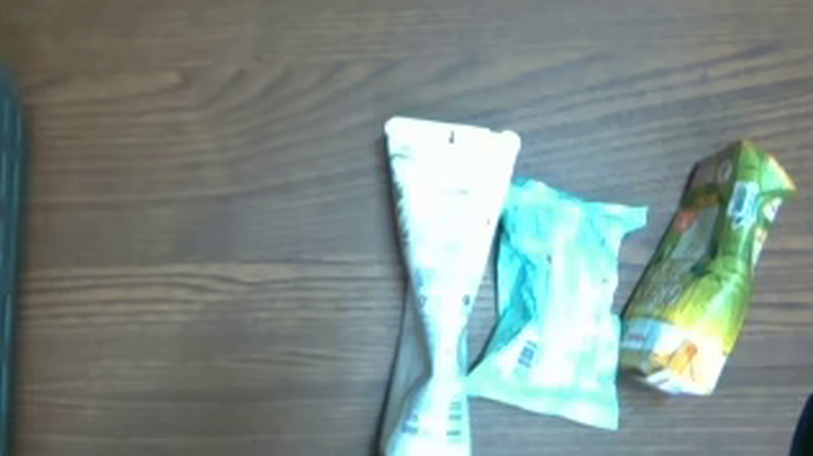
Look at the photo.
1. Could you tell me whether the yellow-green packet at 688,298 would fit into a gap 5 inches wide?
Yes.
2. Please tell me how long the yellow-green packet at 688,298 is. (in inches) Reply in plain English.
around 5.4 inches
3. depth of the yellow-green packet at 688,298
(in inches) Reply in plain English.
That's 16.7 inches.
